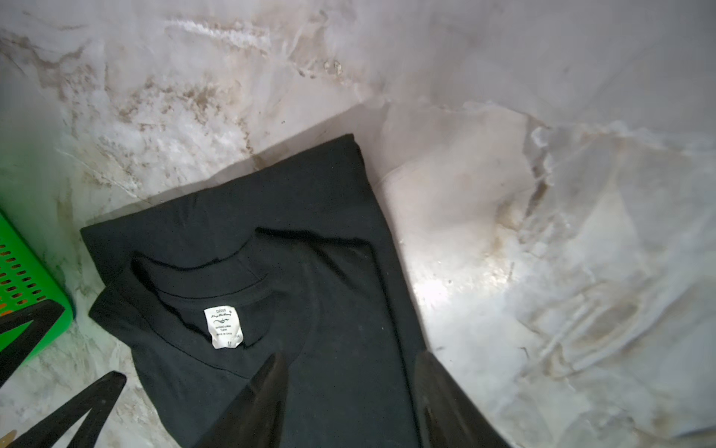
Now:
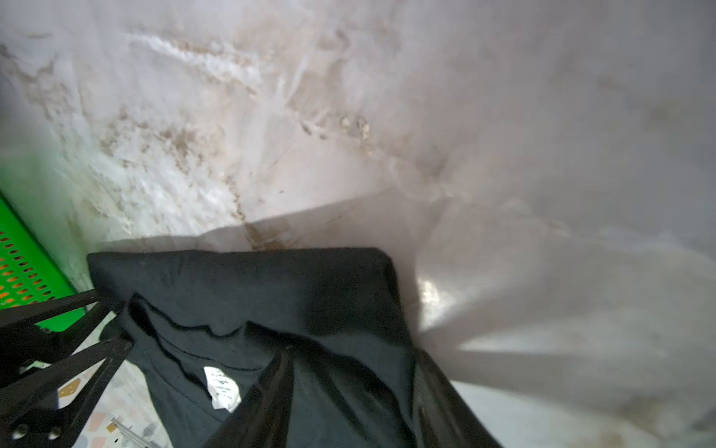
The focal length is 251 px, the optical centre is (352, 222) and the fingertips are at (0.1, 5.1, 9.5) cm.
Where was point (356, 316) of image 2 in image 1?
[340, 193]
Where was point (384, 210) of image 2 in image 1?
[353, 120]
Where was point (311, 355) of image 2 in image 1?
[309, 240]
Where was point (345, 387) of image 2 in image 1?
[335, 251]
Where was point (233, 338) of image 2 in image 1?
[241, 252]
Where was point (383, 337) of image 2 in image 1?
[359, 203]
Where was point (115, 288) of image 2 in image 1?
[113, 257]
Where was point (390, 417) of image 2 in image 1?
[369, 261]
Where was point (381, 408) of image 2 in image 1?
[362, 256]
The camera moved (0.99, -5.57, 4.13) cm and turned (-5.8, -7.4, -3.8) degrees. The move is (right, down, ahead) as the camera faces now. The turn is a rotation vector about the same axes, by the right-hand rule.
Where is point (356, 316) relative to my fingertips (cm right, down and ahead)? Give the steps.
Same point in image 1: (340, 193)
Lens distortion: small
Without the rotation = (340, 193) rotated by (5.8, 7.4, 3.8) degrees = (375, 167)
Disparity in y = 167 - 316 = -149 px
Pixels from centre = 167 - 222 = -55 px
Depth = (focal length × move down - pixels from centre × move ahead) / disparity = (251 × (-5.57) - (-55) × 4.13) / (-149) = (-1398.07 - (-227.15)) / (-149) = -1170.92 / (-149) = 7.9 cm
Right of the camera ≈ 0.1 cm
Down from the camera ≈ 2.7 cm
Offset = (right, down, depth) - fingertips = (0.1, 2.7, 7.9) - (0.1, 5.1, 9.5) = (0.0, -2.4, -1.6) cm
Would closing now pinch that exact spot? no
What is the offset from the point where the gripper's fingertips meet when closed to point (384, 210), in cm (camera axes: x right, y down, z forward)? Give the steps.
Same point in image 1: (353, 120)
Lens distortion: small, but non-square pixels can throw off triangulation
Estimated depth ≈ 7.7 cm
Right of the camera = (x - centre x) × depth / focal length = (384 - 352) × 7.7 / 251 = 1.0 cm
Down from the camera = (y - centre y) × depth / focal length = (210 - 222) × 7.7 / 251 = -0.4 cm
Offset = (right, down, depth) - fingertips = (1.0, -0.4, 7.7) - (0.1, 5.1, 9.5) = (0.9, -5.5, -1.8) cm
Would closing now pinch that exact spot? no
